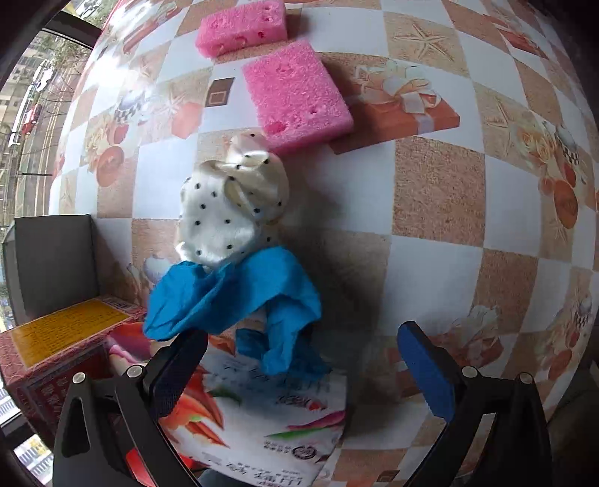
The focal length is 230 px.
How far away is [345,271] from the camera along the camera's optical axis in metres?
0.13

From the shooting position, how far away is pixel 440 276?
124 millimetres

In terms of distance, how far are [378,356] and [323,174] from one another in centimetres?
12.1

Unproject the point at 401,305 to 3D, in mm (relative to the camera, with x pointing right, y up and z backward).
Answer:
(61, -30, -130)

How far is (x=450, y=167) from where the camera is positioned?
113 millimetres

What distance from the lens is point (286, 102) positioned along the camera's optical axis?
0.340 feet

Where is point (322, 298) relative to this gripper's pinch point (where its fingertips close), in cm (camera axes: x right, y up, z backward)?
(1.1, 1.1, -0.8)

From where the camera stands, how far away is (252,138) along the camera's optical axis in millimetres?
105

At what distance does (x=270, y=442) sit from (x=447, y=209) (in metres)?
0.16

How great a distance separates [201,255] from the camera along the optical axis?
0.331 ft

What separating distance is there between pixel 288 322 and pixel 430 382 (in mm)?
61

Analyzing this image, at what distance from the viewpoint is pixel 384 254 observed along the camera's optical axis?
0.419ft

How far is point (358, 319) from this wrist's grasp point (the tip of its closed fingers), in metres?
0.04

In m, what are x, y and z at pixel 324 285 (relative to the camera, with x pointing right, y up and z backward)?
(0.013, -0.017, -0.136)

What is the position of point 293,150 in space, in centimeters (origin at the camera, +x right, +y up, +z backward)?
(-0.5, 5.8, -11.9)

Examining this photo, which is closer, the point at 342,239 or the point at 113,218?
the point at 342,239

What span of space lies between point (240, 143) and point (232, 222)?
0.04 m

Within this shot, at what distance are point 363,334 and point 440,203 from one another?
0.308 feet

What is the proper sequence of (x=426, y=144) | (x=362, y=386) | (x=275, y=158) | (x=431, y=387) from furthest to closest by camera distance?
(x=362, y=386), (x=426, y=144), (x=275, y=158), (x=431, y=387)

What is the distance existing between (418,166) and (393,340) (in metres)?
0.11

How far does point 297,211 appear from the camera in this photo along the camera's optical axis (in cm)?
13.3

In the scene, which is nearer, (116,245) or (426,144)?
(426,144)

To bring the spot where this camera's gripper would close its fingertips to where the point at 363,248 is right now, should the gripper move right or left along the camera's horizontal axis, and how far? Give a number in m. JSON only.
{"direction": "right", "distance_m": 0.034}

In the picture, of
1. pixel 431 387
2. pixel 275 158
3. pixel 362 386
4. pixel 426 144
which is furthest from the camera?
pixel 362 386

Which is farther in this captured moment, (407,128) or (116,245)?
(116,245)

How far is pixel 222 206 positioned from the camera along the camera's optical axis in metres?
0.09

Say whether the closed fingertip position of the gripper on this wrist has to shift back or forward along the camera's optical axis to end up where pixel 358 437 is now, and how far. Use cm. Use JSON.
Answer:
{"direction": "forward", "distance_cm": 2.1}
